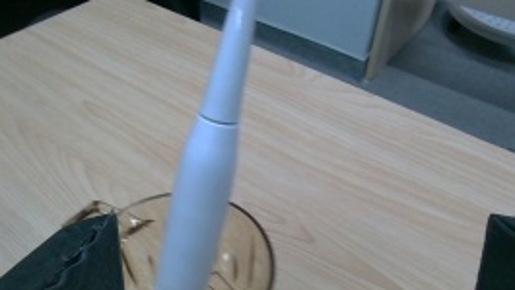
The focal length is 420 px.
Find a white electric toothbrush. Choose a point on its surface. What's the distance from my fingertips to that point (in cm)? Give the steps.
Where the fingertips would meet: pixel (296, 238), depth ≈ 11.2 cm
White electric toothbrush: pixel (203, 187), depth ≈ 16.1 cm
Ahead = object depth - fingertip depth = 16.1 - 11.2 = 4.9 cm
Right of the fingertips ≈ -3.2 cm
Down from the fingertips ≈ -1.6 cm
Total distance = √(ahead² + right² + down²) = √(4.9² + (-3.2)² + (-1.6)²) = 6.1 cm
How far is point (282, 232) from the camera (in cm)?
30.1
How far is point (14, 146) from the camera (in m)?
0.34
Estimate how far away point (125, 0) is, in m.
0.52
